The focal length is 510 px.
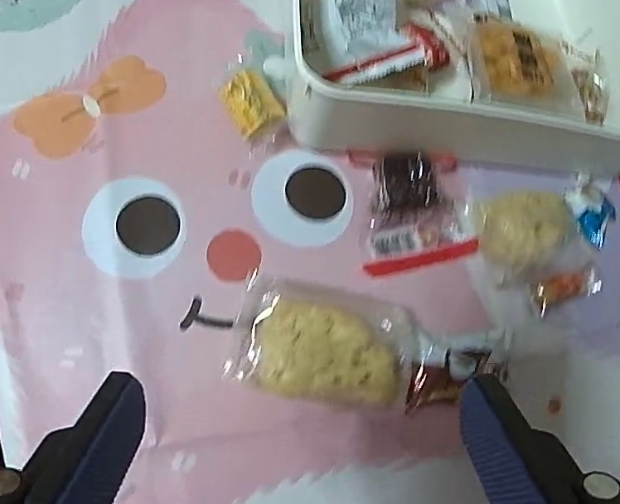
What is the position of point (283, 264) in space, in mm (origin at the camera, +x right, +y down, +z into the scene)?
(-17, 8, 324)

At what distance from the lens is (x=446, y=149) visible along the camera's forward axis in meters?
0.343

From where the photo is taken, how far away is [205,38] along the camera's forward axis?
361 mm

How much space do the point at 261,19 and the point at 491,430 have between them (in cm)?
36.5

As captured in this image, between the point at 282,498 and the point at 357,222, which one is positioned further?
the point at 357,222

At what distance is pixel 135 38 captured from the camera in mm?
350

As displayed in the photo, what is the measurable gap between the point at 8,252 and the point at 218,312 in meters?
0.145

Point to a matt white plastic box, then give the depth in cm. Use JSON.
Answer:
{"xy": [466, 119], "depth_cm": 29.8}

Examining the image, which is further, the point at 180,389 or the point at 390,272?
the point at 390,272

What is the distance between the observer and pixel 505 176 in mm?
379

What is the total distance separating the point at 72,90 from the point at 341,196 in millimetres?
209

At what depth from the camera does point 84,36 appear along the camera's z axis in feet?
1.125

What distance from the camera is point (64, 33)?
34.0 cm

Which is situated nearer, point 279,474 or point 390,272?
point 279,474

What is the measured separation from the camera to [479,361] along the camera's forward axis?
0.313m

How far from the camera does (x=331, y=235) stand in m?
0.336

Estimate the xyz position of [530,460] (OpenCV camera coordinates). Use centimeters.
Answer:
(4.1, 3.8, 8.2)

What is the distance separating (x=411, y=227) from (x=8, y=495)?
1.024ft
